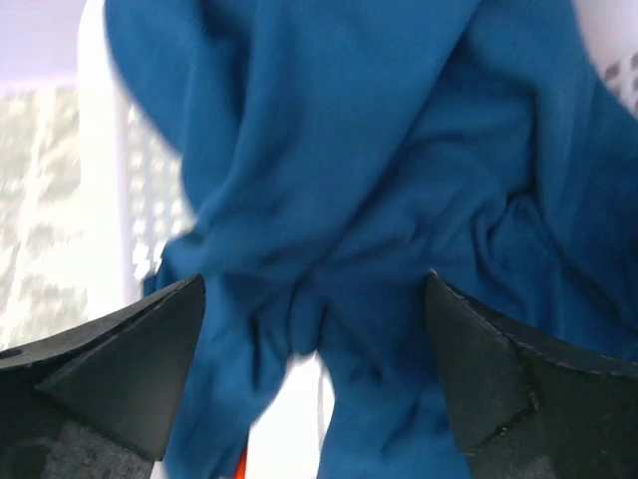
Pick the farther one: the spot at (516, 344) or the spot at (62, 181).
the spot at (62, 181)
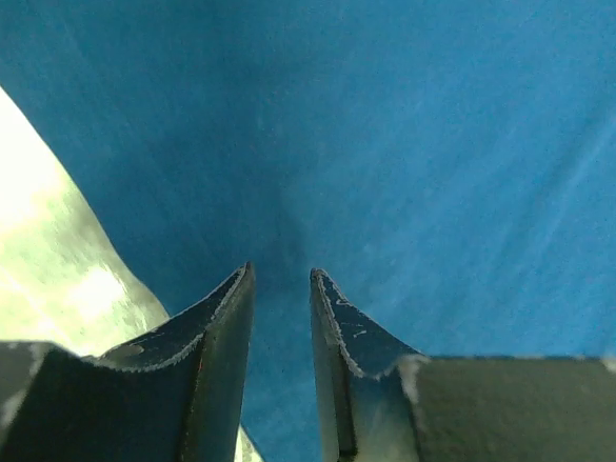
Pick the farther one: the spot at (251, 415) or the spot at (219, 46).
the spot at (251, 415)
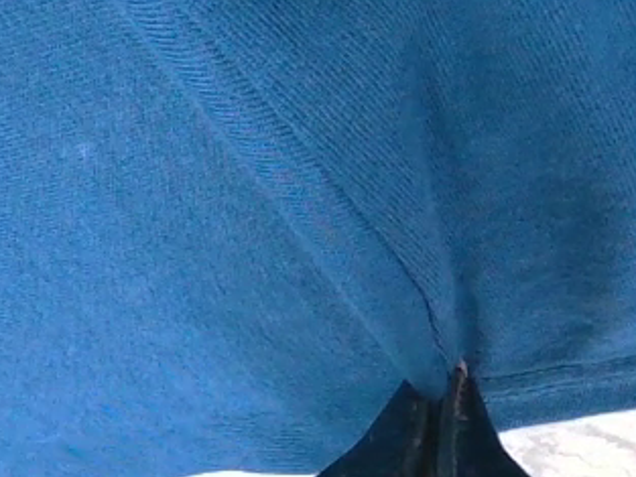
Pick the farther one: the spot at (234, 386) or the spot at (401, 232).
the spot at (234, 386)
